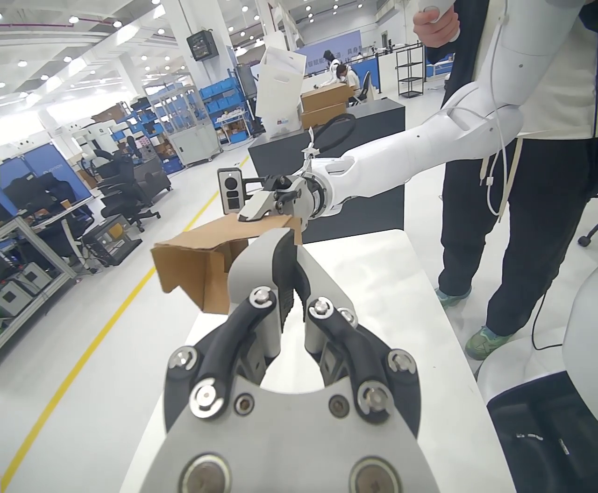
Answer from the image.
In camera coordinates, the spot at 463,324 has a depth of 1038 mm.
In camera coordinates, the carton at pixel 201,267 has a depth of 199 mm.
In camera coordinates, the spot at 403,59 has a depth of 5313 mm.
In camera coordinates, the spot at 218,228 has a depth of 200 mm.
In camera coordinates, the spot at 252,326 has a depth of 81 mm.
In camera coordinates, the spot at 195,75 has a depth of 6019 mm.
